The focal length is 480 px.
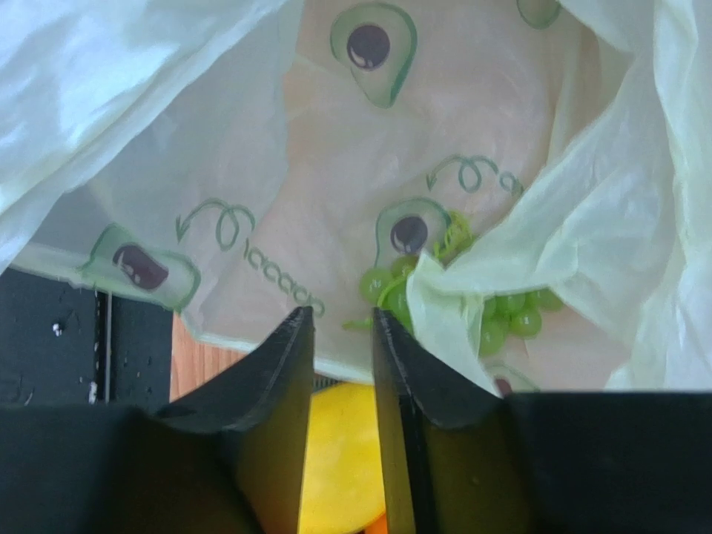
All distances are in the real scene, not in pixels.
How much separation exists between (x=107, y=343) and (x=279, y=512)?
0.698 ft

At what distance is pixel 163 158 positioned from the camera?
17.3cm

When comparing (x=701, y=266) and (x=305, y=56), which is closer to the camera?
(x=701, y=266)

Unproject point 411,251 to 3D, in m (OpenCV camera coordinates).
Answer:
(0.031, -0.009, 0.275)

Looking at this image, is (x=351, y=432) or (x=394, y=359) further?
(x=351, y=432)

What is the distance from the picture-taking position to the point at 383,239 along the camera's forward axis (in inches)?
10.68

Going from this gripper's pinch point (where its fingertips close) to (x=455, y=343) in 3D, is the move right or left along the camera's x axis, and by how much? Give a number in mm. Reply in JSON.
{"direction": "right", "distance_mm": 49}

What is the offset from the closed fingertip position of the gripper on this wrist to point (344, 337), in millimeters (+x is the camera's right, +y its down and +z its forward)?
(-2, 24, 128)

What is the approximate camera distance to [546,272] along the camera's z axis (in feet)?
0.675

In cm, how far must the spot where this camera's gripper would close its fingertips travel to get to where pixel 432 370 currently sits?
5.8

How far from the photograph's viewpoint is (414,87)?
0.260 metres

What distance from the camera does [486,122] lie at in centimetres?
26.9

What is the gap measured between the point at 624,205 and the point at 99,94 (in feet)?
0.629

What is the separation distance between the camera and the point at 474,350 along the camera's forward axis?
8.74 inches

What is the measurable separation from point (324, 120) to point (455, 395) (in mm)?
204

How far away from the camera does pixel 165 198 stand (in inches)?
7.01

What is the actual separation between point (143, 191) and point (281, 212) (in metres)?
0.095

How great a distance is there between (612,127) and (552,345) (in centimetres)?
14.9

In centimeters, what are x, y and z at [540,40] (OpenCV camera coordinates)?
(10.2, -12.6, 26.6)

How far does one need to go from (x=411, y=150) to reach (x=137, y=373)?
0.649 ft

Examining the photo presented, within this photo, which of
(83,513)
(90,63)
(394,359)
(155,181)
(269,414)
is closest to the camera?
(83,513)

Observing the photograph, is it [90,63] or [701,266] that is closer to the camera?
[90,63]

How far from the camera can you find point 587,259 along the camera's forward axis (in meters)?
0.202

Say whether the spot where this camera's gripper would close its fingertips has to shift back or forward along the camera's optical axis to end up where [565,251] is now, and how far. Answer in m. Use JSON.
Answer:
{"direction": "forward", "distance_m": 0.054}

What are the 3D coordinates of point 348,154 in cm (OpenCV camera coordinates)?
(-0.4, -6.1, 26.0)

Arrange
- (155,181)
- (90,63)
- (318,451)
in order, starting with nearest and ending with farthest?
1. (90,63)
2. (155,181)
3. (318,451)

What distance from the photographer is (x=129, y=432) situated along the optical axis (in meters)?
0.036
